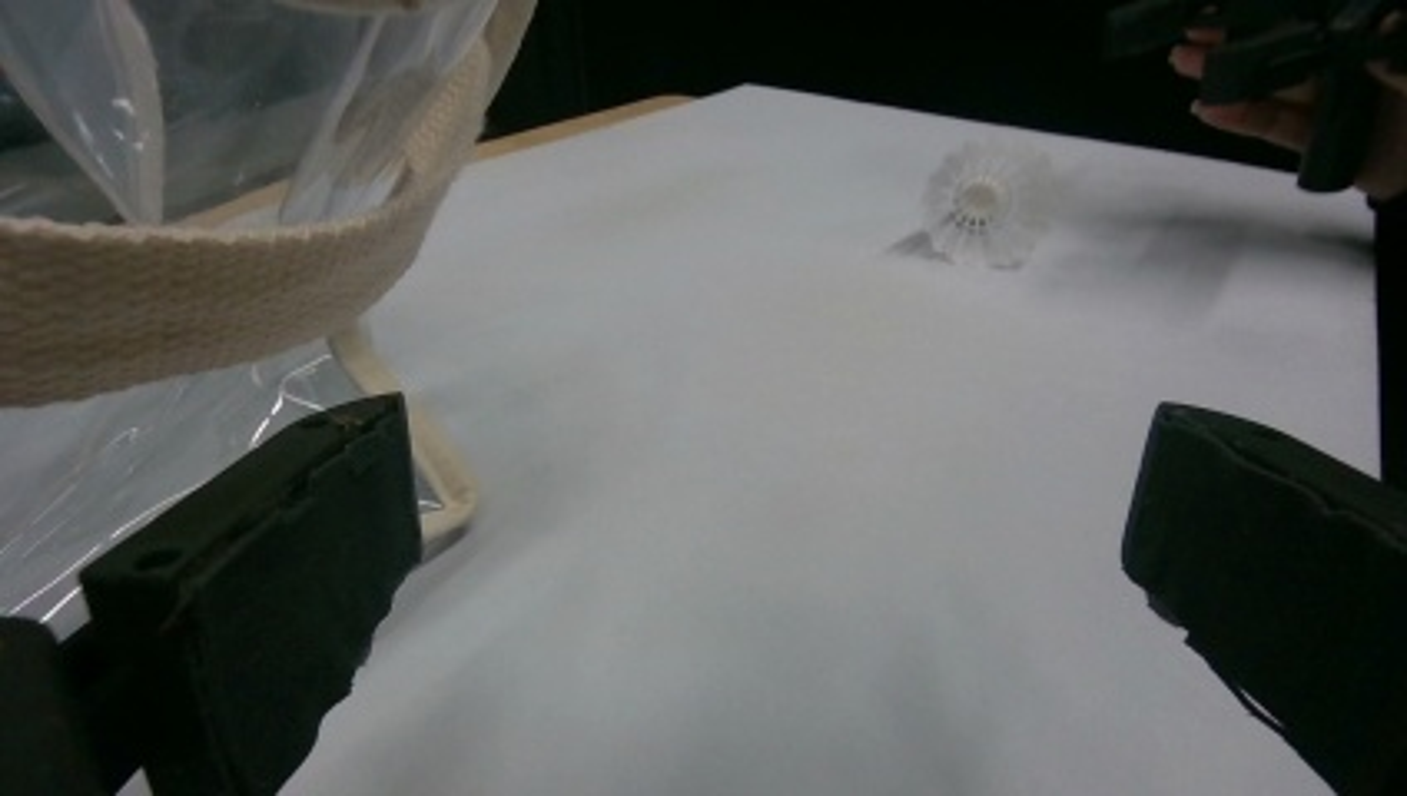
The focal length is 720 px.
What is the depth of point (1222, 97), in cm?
30.3
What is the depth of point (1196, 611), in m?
0.079
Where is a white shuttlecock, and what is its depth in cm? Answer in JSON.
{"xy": [993, 180], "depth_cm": 36.0}
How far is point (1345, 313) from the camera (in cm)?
32.8
